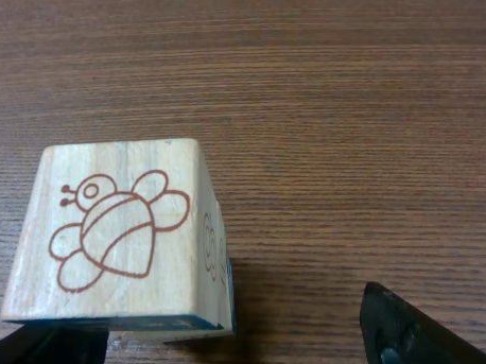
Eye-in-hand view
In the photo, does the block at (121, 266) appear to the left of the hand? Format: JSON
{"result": true}
